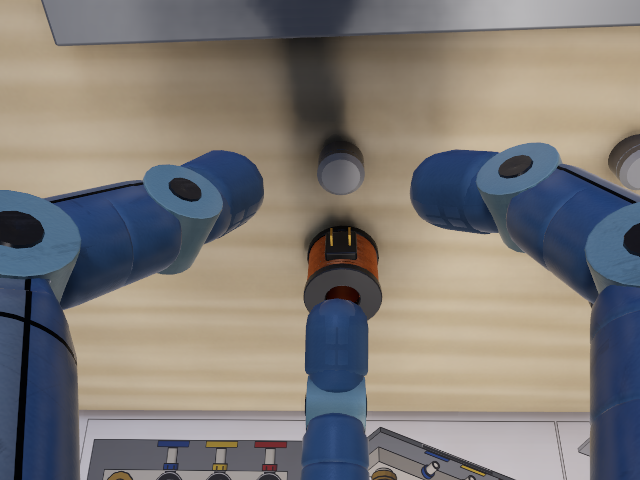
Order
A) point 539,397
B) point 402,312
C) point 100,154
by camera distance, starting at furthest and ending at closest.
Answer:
point 539,397, point 402,312, point 100,154

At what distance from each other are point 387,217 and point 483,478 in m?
0.184

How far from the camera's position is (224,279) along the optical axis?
0.270 m

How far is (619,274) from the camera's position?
71 mm

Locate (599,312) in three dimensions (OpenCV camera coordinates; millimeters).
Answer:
(38, 10, 71)

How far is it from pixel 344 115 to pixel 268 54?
39 millimetres

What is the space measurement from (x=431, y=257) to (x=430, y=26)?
112 mm

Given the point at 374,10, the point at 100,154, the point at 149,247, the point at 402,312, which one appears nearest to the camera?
the point at 149,247

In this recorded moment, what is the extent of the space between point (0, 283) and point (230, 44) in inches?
6.15

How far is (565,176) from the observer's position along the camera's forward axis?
0.092 meters

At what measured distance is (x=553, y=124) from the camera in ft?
0.704

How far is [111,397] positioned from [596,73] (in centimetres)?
31.7

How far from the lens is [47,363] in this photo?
0.205ft

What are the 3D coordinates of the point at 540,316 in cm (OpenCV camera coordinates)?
(11.7, 4.1, 27.6)

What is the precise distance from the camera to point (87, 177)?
0.238 metres

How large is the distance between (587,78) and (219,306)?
7.96 inches

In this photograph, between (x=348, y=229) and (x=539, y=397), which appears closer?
(x=348, y=229)

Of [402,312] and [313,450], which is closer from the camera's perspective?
[313,450]

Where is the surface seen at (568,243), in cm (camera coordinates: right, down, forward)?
(4.0, 0.1, 8.3)

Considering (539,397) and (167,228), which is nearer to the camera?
(167,228)

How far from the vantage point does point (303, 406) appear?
328 millimetres

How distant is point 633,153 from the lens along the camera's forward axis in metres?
0.208

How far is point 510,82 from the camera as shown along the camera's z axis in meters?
0.205
